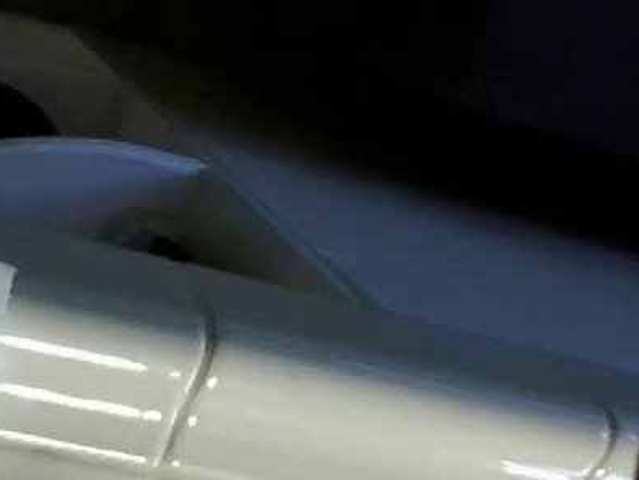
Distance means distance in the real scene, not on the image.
### how far between point column 233, row 440 and point column 608, row 261
50.8 centimetres or so.

### please estimate depth for point column 23, row 365
It's 34.5 centimetres away.

### I need to know which of point column 233, row 440 and point column 613, row 462 is farther from the camera.
Point column 613, row 462 is further away.

